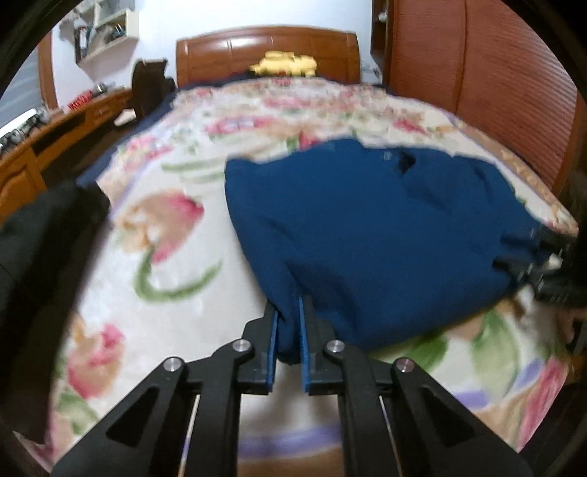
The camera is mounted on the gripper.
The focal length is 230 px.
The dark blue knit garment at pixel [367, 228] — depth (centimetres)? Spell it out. nineteen centimetres
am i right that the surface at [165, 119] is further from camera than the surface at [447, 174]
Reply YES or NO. YES
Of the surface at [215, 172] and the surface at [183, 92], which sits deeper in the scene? the surface at [183, 92]
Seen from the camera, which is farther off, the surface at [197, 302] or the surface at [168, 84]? the surface at [168, 84]
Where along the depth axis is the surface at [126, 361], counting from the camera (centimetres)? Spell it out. thirteen centimetres
